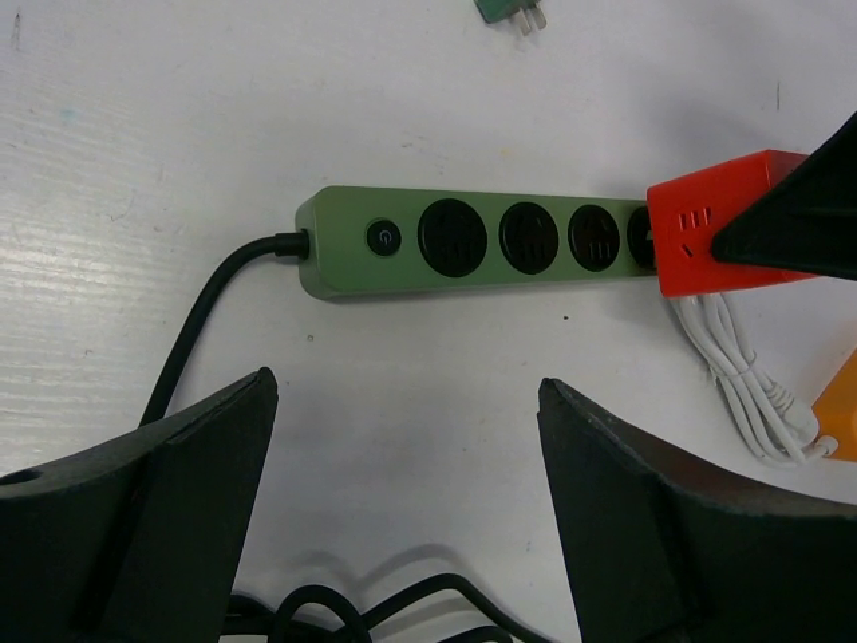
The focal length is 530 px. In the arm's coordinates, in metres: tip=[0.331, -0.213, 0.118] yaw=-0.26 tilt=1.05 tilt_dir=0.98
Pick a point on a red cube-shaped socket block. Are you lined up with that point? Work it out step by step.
Red cube-shaped socket block: pixel (691, 206)
Spot straight below the gripper: (302, 379)
Gap right in the picture ≈ 0.163 m
Gap up in the picture ≈ 0.085 m
Picture right, in the arm's axes = (cos(yaw), sin(yaw)) = (cos(-0.26), sin(-0.26)) = (0.966, -0.257)
Picture up, in the arm's axes = (-sin(yaw), cos(yaw)) = (0.257, 0.966)
Move = gap right × picture right + gap up × picture up = 0.163 × (0.966, -0.257) + 0.085 × (0.257, 0.966) = (0.179, 0.040) m
Target = tip + move = (0.331, -0.213) + (0.179, 0.040) = (0.510, -0.173) m
Distance to move = √(0.179² + 0.040²) = 0.183 m
Lined up (within 0.02 m)? 0.183 ≥ 0.02, so no
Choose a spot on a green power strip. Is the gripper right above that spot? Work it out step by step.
Green power strip: pixel (379, 240)
Spot straight below the gripper: (302, 379)
Gap right in the picture ≈ 0.023 m
Gap up in the picture ≈ 0.061 m
Picture right, in the arm's axes = (cos(yaw), sin(yaw)) = (cos(-0.26), sin(-0.26)) = (0.966, -0.257)
Picture up, in the arm's axes = (-sin(yaw), cos(yaw)) = (0.257, 0.966)
Move = gap right × picture right + gap up × picture up = 0.023 × (0.966, -0.257) + 0.061 × (0.257, 0.966) = (0.038, 0.053) m
Target = tip + move = (0.331, -0.213) + (0.038, 0.053) = (0.369, -0.160) m
Distance to move = √(0.038² + 0.053²) = 0.065 m
Lined up (within 0.02 m)? 0.065 ≥ 0.02, so no
